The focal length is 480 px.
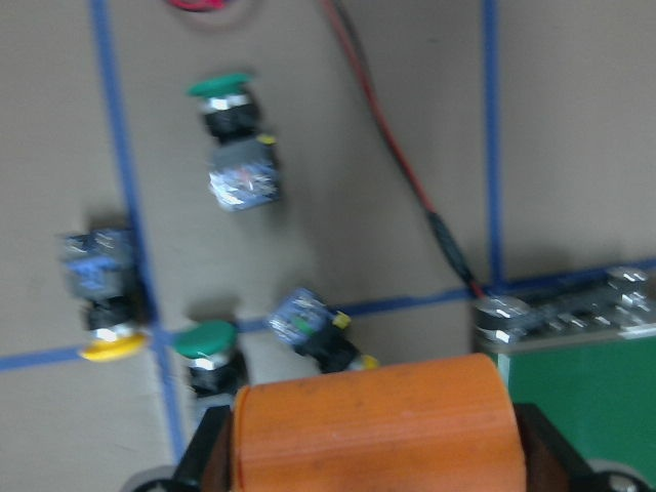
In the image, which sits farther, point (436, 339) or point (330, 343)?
point (436, 339)

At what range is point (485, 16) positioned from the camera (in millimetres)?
308

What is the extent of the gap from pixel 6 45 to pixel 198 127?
119mm

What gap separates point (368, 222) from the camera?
0.325 m

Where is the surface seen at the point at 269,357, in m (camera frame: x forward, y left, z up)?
(0.337, 0.044, -0.078)

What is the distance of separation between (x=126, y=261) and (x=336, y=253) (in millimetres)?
134

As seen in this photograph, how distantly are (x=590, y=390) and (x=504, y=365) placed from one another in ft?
0.196

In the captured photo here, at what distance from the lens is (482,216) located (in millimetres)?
333

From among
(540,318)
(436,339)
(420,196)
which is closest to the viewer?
(540,318)

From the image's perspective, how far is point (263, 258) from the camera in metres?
0.323

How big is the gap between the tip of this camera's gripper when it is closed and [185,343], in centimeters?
16.8

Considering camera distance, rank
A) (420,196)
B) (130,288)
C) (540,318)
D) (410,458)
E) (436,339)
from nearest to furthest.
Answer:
(410,458) < (540,318) < (130,288) < (420,196) < (436,339)

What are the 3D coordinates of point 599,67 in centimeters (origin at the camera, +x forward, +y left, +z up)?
(32.2, -18.3, 12.3)

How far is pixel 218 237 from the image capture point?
0.317m

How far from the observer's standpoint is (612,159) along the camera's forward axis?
336mm

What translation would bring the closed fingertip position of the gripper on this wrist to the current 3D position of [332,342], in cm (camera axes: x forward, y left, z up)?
(15.0, 1.1, -0.5)

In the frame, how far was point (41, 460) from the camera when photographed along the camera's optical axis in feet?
1.088

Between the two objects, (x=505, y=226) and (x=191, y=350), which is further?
(x=505, y=226)

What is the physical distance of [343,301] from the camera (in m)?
0.335

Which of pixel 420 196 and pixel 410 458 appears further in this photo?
pixel 420 196

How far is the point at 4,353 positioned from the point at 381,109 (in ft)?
0.978

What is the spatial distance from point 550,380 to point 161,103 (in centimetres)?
29.1

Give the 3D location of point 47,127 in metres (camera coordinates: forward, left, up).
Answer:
(0.292, 0.174, 0.074)

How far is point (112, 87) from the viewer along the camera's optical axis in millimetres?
292

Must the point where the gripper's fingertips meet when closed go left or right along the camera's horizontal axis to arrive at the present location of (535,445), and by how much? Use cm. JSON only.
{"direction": "right", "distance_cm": 4.2}

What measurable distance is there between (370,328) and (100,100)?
23.1 cm

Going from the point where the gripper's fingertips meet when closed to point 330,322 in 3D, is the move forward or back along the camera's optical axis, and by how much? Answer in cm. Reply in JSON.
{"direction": "forward", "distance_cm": 14.4}
